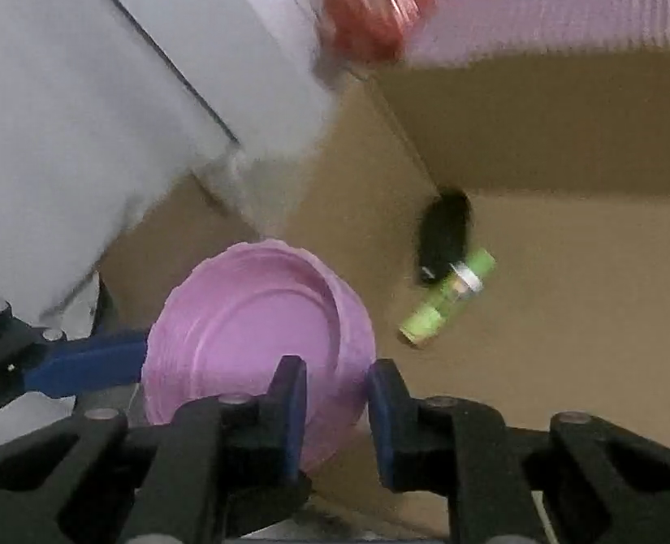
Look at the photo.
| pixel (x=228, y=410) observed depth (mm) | 99 |
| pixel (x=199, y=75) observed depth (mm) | 1220 |
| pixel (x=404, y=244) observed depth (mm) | 384 |
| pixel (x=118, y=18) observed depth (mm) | 1129 |
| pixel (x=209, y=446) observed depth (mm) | 83 |
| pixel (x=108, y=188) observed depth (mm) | 1253 |
